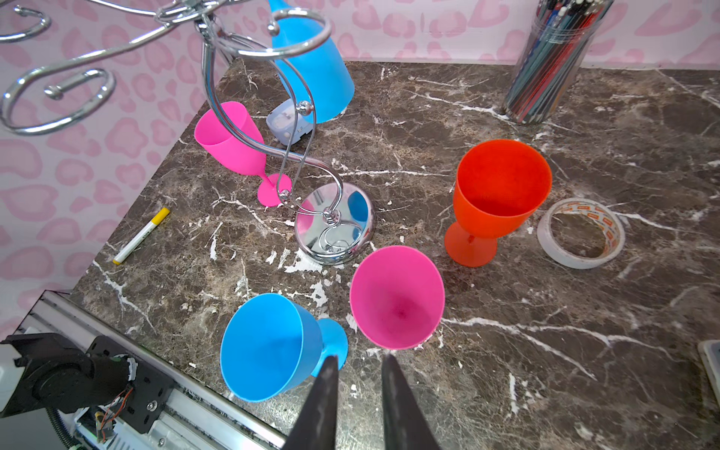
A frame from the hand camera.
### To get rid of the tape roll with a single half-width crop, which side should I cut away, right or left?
Right.

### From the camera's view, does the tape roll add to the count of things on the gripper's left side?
No.

